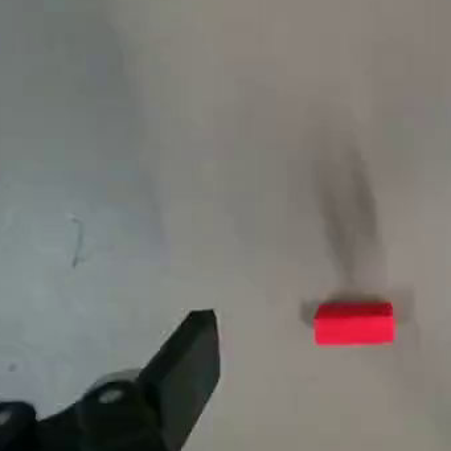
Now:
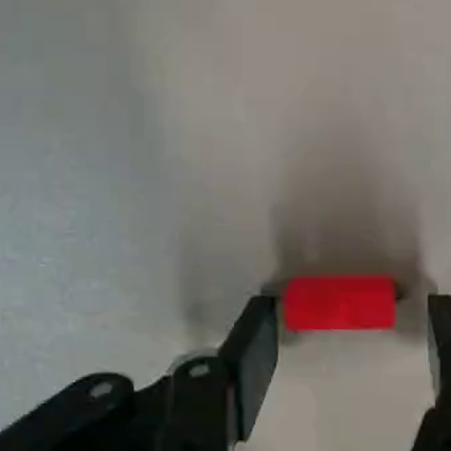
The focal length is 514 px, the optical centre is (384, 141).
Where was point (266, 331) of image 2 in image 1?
on the gripper
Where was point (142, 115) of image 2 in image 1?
[206, 189]
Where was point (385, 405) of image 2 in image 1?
[390, 399]
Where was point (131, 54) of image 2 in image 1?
[198, 146]
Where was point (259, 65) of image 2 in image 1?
[290, 150]
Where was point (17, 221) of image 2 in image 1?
[118, 267]
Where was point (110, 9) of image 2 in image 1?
[182, 114]
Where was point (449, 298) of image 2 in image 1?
on the gripper
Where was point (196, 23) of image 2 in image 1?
[244, 122]
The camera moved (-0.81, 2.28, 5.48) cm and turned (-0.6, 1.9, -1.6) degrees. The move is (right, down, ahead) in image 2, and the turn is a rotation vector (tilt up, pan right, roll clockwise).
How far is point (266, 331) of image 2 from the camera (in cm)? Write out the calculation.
Same point in image 1: it moves with the camera, so can't triangulate
Depth: about 13.7 cm
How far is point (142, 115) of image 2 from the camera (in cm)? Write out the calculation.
Same point in image 1: (206, 189)
Lens distortion: small
Without the rotation = (206, 189) rotated by (0.6, -1.9, 1.6) degrees = (186, 179)
Parallax in y = 179 - 115 = 64 px
Pixels from centre = 179 - 141 = 38 px
Depth = (focal length * move down - pixels from centre * move ahead) / parallax = (514 * 2.28 - 38 * 5.48) / 64 = (1171.92 - 208.24) / 64 = 963.68 / 64 = 15.1 cm
